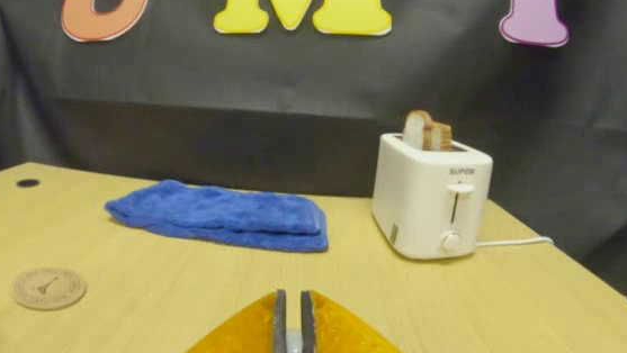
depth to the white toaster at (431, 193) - 447 millimetres
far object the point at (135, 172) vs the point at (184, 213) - The point at (135, 172)
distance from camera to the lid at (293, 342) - 113 millimetres
